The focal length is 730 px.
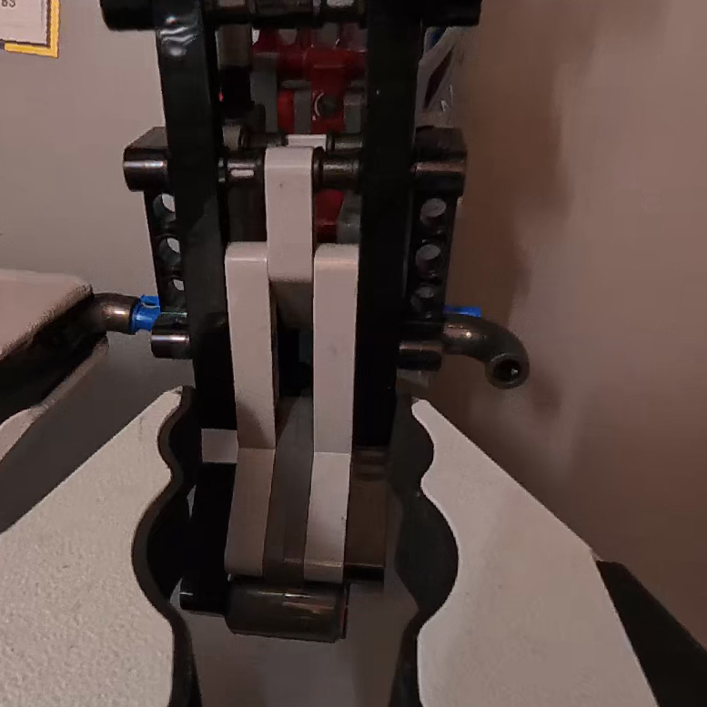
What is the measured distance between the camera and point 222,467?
148mm

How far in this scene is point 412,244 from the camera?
5.49 inches

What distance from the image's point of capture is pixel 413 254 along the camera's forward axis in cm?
14.0

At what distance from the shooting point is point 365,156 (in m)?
0.13

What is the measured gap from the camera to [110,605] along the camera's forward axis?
7.8cm

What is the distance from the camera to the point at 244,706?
231 millimetres
